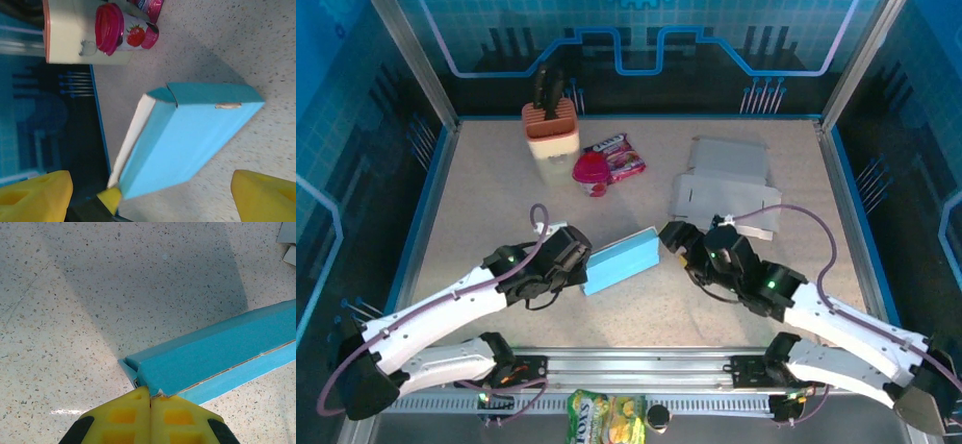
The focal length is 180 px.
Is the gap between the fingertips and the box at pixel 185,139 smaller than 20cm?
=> Yep.
